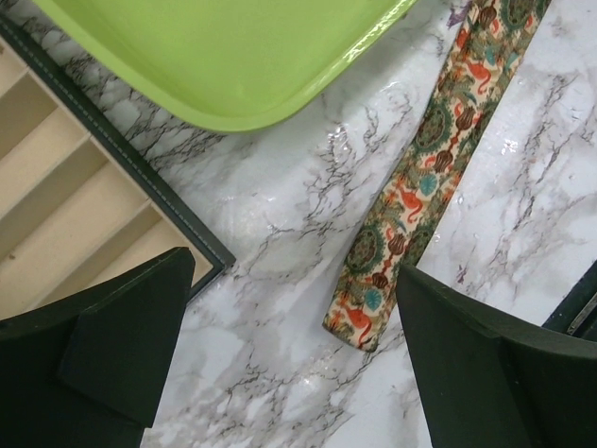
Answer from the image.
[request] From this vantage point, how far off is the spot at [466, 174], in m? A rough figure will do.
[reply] 0.29 m
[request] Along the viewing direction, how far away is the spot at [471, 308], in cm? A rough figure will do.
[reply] 10 cm
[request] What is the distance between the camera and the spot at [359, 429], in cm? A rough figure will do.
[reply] 29 cm
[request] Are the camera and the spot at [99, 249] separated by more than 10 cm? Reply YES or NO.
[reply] YES
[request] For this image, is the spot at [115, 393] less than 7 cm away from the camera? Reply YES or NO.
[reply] NO
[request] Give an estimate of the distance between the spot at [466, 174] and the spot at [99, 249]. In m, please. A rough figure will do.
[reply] 0.27 m
